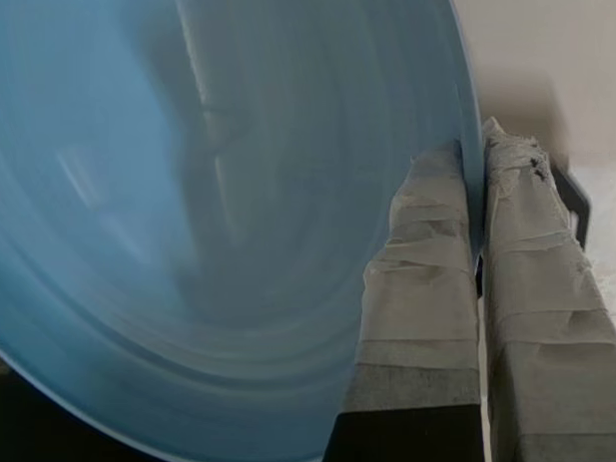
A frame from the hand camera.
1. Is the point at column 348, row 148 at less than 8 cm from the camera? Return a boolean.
False
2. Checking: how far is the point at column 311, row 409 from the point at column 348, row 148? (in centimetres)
7.7 cm
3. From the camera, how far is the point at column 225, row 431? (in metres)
0.207 m
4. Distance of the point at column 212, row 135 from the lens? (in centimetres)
20.2 cm
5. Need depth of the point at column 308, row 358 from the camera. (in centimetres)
20.0 cm
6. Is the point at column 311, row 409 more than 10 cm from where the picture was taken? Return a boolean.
True
